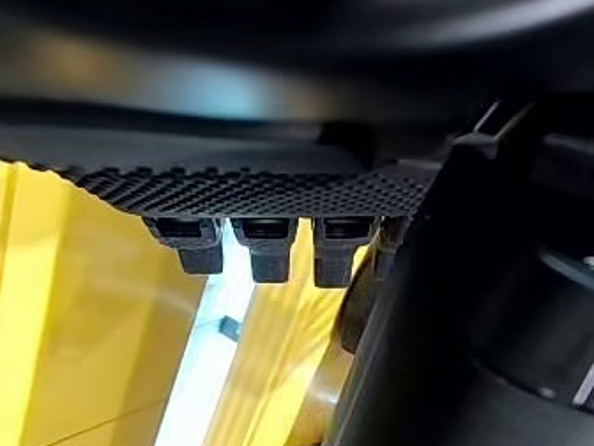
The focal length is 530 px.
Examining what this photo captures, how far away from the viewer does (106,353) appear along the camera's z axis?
854mm

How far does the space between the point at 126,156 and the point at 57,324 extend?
0.77 m

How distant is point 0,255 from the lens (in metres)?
0.65

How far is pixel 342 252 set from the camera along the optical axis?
151 millimetres

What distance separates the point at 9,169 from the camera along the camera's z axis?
2.069 ft

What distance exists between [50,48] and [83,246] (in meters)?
0.75

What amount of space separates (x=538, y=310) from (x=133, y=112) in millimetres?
45

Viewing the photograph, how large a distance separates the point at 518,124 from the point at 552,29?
1.2 centimetres

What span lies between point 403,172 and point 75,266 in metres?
0.74

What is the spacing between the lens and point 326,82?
0.05 m

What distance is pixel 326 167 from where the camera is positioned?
0.07m

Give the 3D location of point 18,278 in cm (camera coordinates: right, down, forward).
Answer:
(-35.4, 7.3, 68.0)

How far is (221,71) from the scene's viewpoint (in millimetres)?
54

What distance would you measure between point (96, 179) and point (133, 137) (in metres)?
0.02

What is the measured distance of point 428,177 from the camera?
86 millimetres

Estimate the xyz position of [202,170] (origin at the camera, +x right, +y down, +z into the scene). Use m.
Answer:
(-0.013, -0.007, 0.076)

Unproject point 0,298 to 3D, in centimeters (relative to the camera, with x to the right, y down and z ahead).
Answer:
(-37.3, 9.6, 67.0)

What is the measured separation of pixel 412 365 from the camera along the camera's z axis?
0.193 ft
